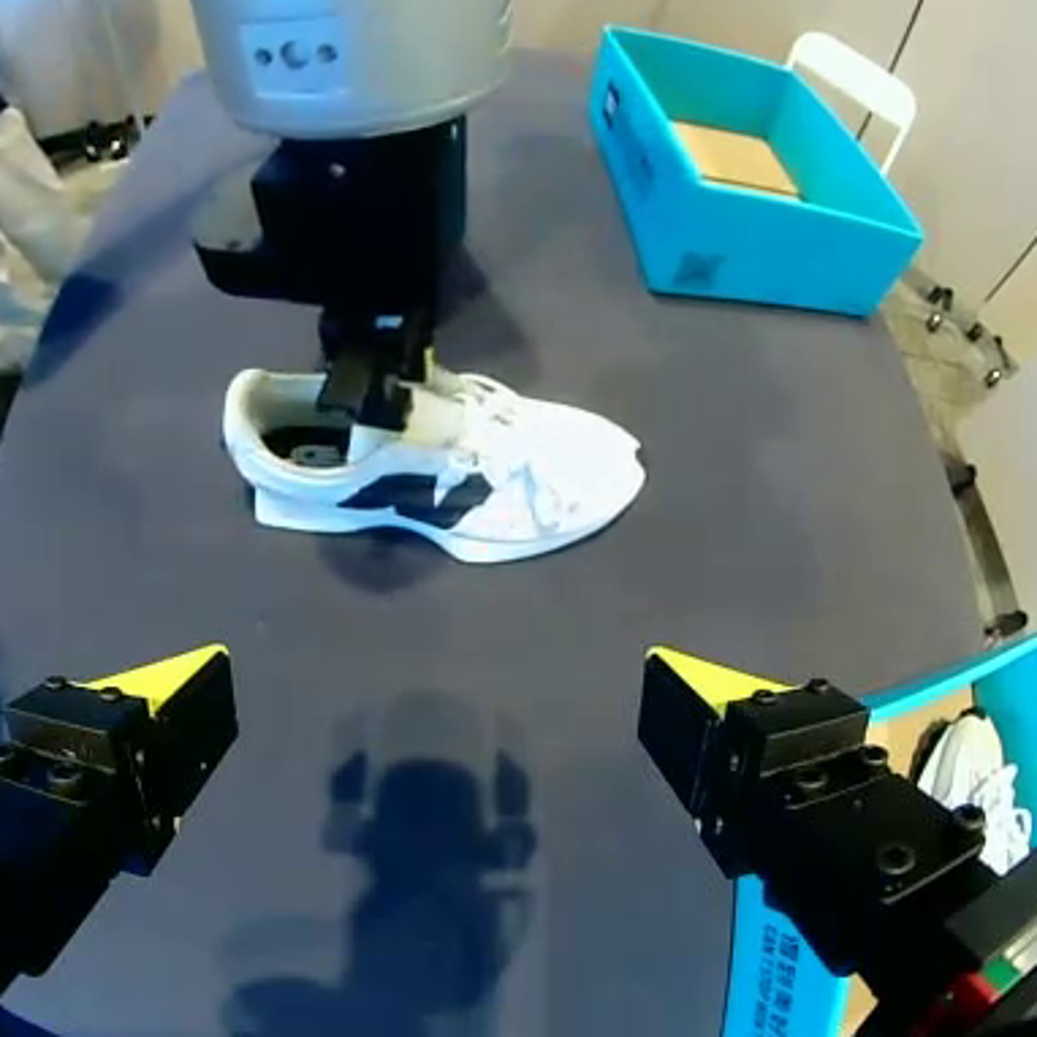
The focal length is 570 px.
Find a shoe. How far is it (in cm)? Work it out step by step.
Pixel: (500, 476)
Edges: (417, 534), (445, 381)
Size in pixels = √((445 − 417)² + (534 − 381)²) = 156 px
Real size ≈ 10.7 cm
Distance from the camera = focal length × real size ÷ size in pixels = 570 × 10.7 ÷ 156 = 39.1 cm
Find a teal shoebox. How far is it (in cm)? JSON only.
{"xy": [826, 251], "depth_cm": 44.7}
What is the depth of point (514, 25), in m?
1.404
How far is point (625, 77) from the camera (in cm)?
51.8
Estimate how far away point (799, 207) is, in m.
0.405
